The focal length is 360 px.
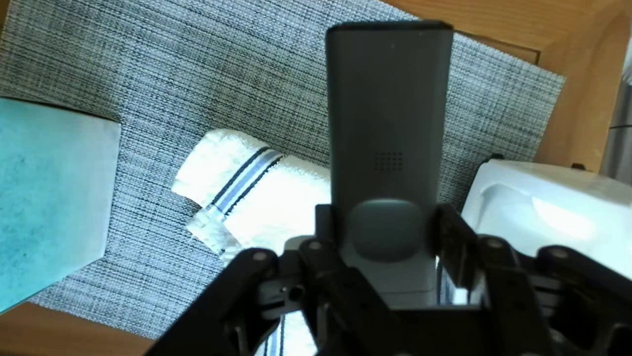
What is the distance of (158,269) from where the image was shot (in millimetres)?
305

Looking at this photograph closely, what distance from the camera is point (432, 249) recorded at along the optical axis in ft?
0.511

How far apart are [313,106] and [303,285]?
210 millimetres

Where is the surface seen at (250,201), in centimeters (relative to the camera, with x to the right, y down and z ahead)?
(-5.1, 1.7, 27.5)

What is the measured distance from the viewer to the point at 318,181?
268 mm

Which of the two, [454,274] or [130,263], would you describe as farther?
[130,263]

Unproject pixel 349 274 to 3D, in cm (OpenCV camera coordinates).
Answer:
(0.9, 2.6, 10.1)

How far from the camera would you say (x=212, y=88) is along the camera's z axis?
298 millimetres

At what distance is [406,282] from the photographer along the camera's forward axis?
157 mm

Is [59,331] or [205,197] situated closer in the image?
[205,197]

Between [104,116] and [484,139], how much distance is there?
310 millimetres

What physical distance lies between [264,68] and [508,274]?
0.251m

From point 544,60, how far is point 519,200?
0.485 feet

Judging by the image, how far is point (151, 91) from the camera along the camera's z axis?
0.969 feet

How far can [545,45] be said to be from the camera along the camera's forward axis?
1.038 feet

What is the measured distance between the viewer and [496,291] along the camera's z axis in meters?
0.093

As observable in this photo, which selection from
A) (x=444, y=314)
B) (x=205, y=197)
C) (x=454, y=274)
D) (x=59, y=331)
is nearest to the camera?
(x=444, y=314)

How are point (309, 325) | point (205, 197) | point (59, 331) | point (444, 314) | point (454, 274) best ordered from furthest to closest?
point (59, 331), point (205, 197), point (454, 274), point (309, 325), point (444, 314)

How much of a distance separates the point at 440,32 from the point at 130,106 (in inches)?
10.14

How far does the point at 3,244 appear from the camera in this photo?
0.190m

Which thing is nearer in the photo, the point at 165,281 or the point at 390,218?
the point at 390,218

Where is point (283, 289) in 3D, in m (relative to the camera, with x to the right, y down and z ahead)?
(-0.011, 0.035, 0.116)

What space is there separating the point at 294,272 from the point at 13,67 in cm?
31.2
